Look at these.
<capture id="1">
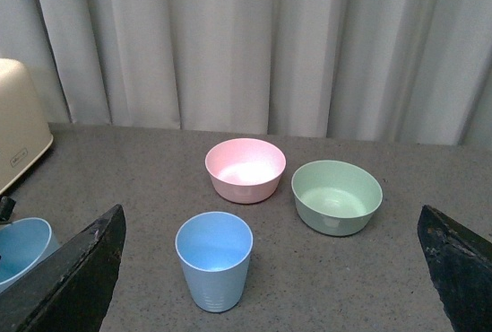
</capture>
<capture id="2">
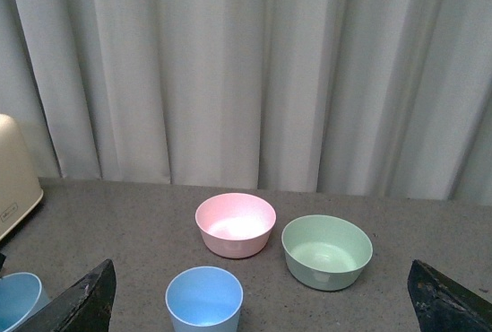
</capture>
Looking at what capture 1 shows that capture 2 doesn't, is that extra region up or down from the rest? down
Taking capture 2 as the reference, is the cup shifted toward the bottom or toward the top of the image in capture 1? toward the top
